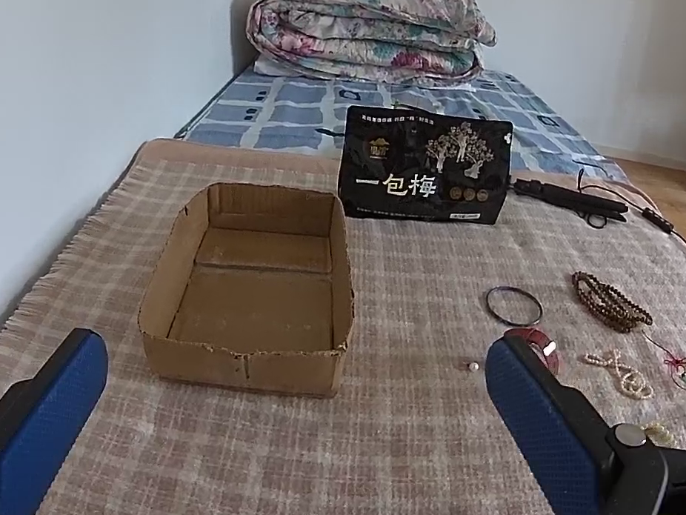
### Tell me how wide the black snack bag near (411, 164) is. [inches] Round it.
6 inches

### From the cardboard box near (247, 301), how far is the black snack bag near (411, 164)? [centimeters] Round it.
29 centimeters

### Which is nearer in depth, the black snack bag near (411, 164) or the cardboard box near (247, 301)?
the cardboard box

